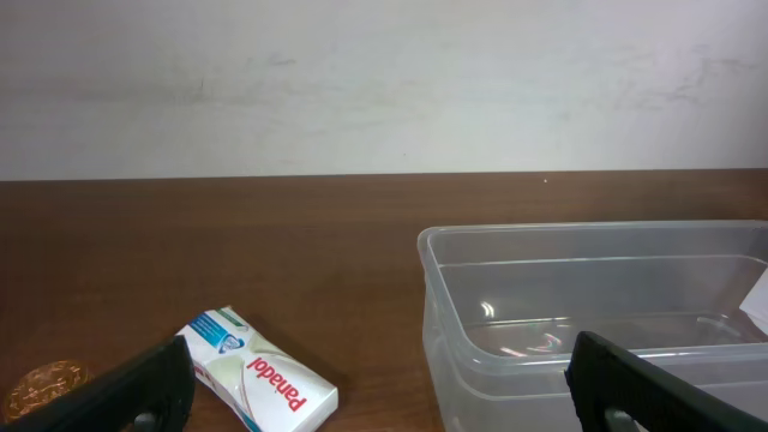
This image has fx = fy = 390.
<question>How far in the gripper's pointing direction does the gold-lidded balm jar lie beyond the fingertips? Roughly is fine.</question>
<answer>around 9 centimeters</answer>
<question>Find the left/right offset of the container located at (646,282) relative to the tips of the gripper. Roughly is fine.</question>
<answer>right by 23 centimeters</answer>
<question>if the hand moves 30 centimeters straight ahead, does it still fall short of the container</question>
<answer>no</answer>
<question>How big a vertical shift, in the end effector's frame, aims the gripper at the gold-lidded balm jar? Roughly is fine.</question>
<answer>down by 11 centimeters</answer>
